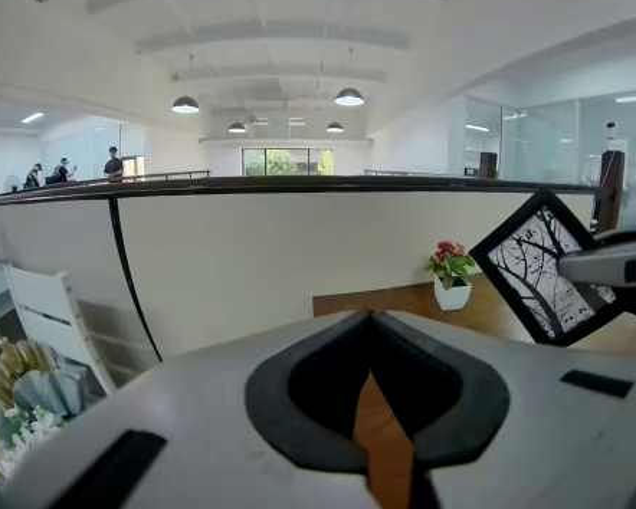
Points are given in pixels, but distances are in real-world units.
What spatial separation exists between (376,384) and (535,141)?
4.435m

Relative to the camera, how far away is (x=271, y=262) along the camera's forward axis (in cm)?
50.9

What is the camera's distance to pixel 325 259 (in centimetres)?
51.1

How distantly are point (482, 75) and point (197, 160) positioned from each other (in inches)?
233.47

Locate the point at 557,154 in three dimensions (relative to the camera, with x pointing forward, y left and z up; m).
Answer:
(1.830, -3.667, 1.370)

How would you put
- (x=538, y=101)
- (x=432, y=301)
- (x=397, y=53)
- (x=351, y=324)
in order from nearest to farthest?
(x=351, y=324) < (x=432, y=301) < (x=538, y=101) < (x=397, y=53)

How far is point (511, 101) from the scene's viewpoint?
212.3 cm

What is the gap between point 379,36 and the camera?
2411 mm

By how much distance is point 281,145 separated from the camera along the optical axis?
4924mm

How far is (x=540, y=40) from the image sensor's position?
0.606 meters

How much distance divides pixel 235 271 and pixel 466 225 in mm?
603

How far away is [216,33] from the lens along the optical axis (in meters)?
2.453

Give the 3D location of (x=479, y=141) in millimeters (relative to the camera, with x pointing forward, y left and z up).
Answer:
(2633, -2681, 1822)

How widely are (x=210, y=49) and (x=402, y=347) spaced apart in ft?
16.656

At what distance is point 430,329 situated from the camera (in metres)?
0.085

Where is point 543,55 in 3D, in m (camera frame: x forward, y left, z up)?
(0.696, -1.885, 1.644)

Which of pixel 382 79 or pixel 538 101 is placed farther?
pixel 382 79

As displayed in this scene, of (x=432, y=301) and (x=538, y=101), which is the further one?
(x=538, y=101)

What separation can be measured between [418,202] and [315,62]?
4.678m

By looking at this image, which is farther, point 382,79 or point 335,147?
point 335,147

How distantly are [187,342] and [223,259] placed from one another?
30.5 centimetres

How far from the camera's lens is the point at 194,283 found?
1.735 ft

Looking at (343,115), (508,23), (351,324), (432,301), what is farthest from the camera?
(343,115)
